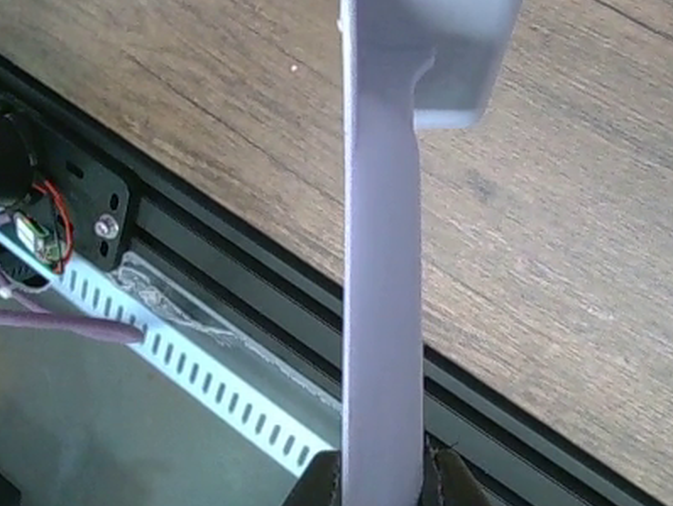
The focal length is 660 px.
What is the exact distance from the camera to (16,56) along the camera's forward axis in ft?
1.385

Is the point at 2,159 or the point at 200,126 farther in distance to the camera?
the point at 2,159

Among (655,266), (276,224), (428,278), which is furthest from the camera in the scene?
(276,224)

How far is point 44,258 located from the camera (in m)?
0.440

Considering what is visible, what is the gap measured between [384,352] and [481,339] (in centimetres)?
25.0

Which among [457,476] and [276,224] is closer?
[457,476]

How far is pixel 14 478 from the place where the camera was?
0.586 metres

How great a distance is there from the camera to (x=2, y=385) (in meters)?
0.549

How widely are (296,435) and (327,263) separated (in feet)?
0.383

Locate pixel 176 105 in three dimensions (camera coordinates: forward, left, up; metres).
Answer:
(0.371, 0.088, 0.082)

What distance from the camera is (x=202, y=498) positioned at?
465 millimetres

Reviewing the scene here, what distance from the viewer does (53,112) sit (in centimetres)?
41.9

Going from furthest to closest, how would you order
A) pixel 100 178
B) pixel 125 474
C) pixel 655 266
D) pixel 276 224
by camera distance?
pixel 125 474 → pixel 100 178 → pixel 276 224 → pixel 655 266

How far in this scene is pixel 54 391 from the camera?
1.688 ft

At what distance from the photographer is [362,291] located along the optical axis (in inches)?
3.26

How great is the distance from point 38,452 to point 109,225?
0.256 metres

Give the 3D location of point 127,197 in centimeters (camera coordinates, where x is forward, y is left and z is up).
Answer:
(39.5, 12.2, 3.3)

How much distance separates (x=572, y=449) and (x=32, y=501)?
0.479 metres

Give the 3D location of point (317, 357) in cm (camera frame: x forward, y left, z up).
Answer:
(37.8, 1.1, -6.0)

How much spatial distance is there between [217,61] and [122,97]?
0.245 ft

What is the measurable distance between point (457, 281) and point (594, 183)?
81mm

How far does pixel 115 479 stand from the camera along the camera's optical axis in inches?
20.12

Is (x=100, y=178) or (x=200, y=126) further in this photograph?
(x=100, y=178)
